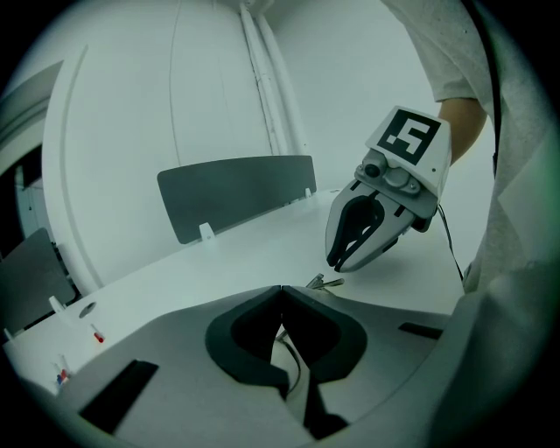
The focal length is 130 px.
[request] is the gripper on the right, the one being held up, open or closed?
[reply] Its jaws look closed at the tips, with a gap between them further back.
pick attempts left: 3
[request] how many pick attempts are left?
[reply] 3 pick attempts
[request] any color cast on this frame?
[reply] yes, a greenish tint
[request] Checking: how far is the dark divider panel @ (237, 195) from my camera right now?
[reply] about 48.7 cm
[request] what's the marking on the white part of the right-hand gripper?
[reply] black and white square fiducial-style marker
